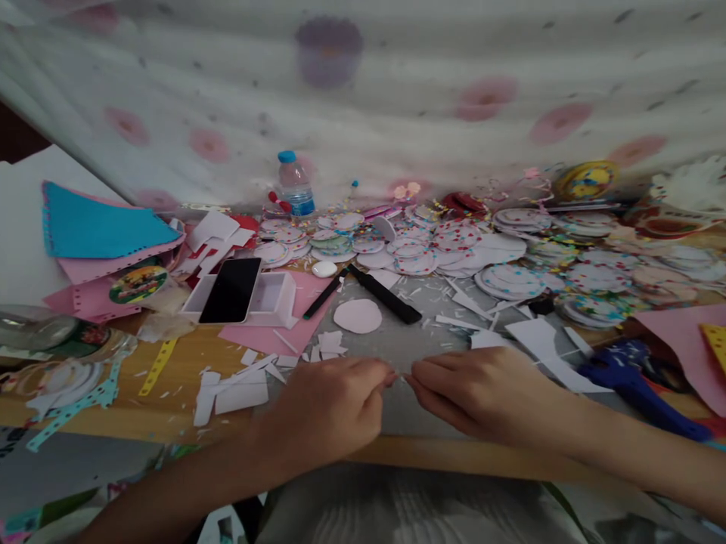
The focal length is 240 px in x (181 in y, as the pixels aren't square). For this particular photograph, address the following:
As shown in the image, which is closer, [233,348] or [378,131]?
[233,348]

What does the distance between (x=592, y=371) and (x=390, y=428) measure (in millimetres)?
263

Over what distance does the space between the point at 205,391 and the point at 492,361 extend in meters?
0.372

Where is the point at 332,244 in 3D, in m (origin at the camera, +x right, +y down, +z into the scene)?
(-0.063, -0.072, 0.478)

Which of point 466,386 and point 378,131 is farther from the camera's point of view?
point 378,131

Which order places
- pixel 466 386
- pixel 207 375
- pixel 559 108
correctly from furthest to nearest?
pixel 559 108, pixel 207 375, pixel 466 386

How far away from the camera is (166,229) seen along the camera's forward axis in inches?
18.26

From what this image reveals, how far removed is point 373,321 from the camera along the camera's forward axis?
40.0 centimetres

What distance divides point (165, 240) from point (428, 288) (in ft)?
1.750

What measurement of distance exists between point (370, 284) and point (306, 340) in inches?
6.70

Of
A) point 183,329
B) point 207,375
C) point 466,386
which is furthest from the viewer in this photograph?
point 183,329

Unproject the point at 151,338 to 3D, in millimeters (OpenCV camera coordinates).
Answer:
(-372, 156, 365)

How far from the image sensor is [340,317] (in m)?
0.403

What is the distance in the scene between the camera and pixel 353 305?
0.419 metres

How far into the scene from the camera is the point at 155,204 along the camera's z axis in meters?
0.524

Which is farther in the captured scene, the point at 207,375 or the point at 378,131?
the point at 378,131

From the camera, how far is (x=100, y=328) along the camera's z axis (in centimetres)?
30.0

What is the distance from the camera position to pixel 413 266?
463 mm

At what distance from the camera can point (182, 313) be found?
13.41 inches

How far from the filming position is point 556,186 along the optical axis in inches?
21.82

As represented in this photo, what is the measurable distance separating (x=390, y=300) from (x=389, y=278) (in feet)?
0.209

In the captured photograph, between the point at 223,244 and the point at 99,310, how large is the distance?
26.8 centimetres

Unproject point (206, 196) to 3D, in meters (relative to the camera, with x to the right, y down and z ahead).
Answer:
(-0.382, -0.246, 0.528)
